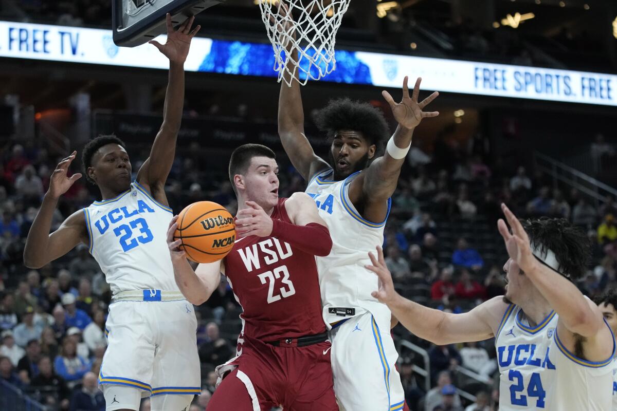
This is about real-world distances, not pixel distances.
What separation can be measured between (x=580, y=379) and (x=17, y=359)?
9.04 metres

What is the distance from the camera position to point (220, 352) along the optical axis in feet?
37.3

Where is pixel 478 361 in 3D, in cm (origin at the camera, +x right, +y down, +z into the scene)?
(271, 250, 1319)

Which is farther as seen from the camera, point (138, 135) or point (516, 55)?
point (516, 55)

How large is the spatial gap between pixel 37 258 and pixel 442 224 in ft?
47.8

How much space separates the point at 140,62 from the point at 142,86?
164 inches

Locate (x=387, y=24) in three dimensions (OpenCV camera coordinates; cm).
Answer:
(220, -505, 2303)

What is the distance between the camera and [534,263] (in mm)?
3494

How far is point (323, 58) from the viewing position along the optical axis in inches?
215

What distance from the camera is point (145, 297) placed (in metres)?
5.12

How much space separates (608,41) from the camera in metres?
26.4

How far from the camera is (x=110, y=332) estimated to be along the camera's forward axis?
507 centimetres

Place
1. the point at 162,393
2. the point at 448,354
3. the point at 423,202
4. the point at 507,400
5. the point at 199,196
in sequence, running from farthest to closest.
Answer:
the point at 423,202 > the point at 199,196 > the point at 448,354 > the point at 162,393 > the point at 507,400

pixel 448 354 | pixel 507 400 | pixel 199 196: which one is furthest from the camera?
pixel 199 196

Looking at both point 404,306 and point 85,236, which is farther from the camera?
point 85,236

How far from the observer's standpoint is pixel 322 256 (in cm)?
453

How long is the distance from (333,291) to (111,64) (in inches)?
516

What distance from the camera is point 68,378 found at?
11.0 m

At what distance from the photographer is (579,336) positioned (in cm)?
382

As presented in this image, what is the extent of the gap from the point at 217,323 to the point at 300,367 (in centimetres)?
839

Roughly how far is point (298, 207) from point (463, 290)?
10.7 metres

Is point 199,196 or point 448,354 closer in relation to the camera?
point 448,354

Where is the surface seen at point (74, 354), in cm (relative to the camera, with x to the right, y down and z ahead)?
(-315, 201, 1112)
